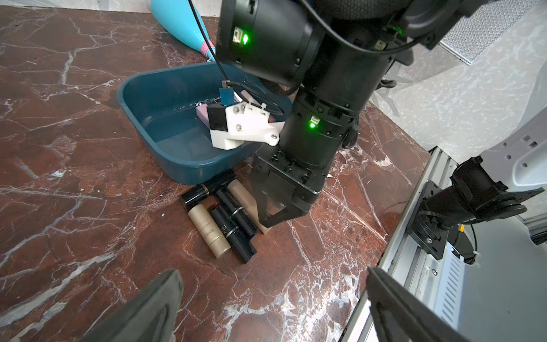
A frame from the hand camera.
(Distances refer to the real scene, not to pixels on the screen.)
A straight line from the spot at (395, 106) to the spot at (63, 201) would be 83 centimetres long.
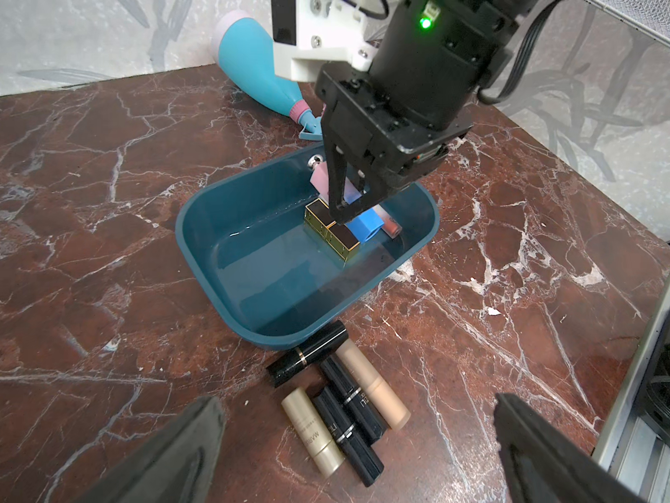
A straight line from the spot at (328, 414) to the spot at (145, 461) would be 19 centimetres long.
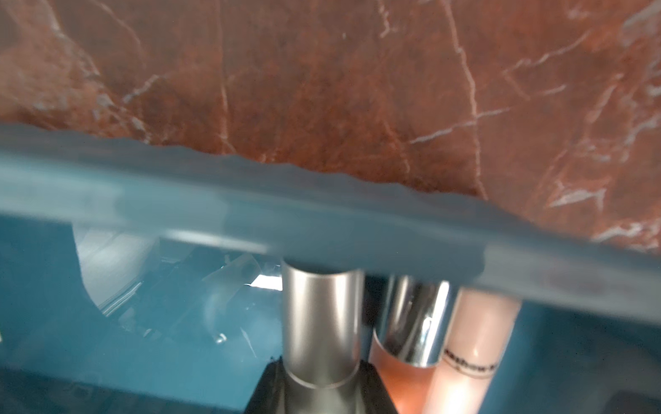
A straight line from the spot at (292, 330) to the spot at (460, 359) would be 6 centimetres long.
